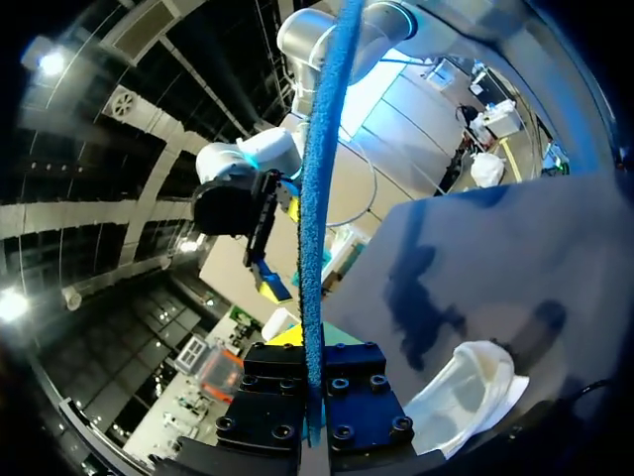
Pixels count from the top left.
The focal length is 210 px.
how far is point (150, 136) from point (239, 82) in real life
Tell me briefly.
roughly 332 centimeters
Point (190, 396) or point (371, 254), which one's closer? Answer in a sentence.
I'd say point (371, 254).
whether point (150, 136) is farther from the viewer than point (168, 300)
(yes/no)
no
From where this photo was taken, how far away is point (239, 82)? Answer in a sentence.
I'd say 503 centimeters.
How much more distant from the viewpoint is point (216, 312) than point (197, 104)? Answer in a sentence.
It's 267 centimeters farther away.
